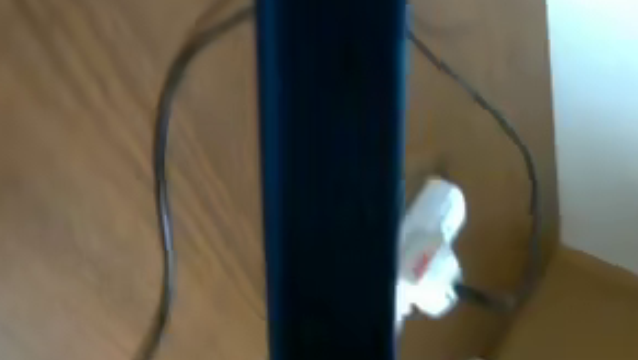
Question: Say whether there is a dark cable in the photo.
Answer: Yes, a dark cable is visible.

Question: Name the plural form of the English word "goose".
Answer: The plural of "goose" is "geese".

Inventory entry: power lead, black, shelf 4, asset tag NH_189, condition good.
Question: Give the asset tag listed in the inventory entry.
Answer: The asset tag is NH_189.

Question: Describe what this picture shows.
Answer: A blurry close-up shows a dark blue vertical bar in front of a brown wood-grained surface, with a dark cable curving on both sides and a white object with a red mark partly hidden behind the bar.

Question: Calculate the distance from the spot at pixel (20, 51) to the point at (332, 69).
Answer: About 26.4 cm

